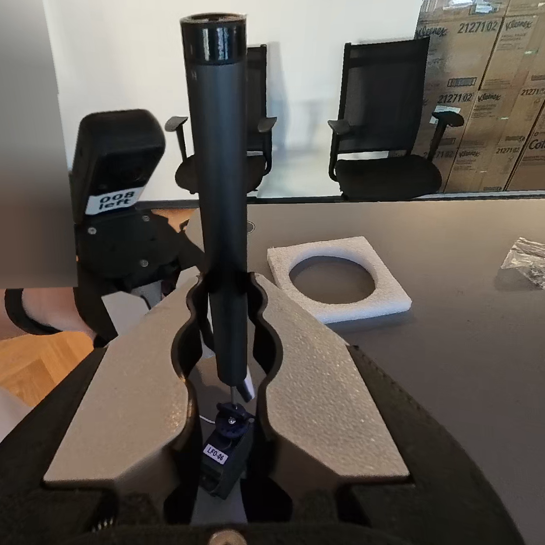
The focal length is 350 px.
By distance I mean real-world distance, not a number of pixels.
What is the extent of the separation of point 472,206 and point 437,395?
32.3cm

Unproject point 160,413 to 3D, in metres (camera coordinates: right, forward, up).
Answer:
(-0.024, 0.071, -0.031)

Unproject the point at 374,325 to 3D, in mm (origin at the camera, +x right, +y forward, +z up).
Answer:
(93, 341, -53)

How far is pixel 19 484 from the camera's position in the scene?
0.177 feet

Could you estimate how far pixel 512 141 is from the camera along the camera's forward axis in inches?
102.95

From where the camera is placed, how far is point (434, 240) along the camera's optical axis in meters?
0.454

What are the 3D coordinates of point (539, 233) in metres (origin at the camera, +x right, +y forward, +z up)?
(0.308, 0.461, 0.040)

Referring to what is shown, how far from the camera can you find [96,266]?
218 mm

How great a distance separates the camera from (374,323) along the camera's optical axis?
34.3 cm

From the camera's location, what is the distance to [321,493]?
0.059m

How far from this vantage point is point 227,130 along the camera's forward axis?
0.331 feet

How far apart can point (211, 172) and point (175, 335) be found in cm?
4.9

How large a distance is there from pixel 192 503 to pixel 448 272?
1.111ft

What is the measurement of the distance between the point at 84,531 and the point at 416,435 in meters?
0.064

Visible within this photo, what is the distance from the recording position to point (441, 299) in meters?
0.370

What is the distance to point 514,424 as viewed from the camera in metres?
0.266
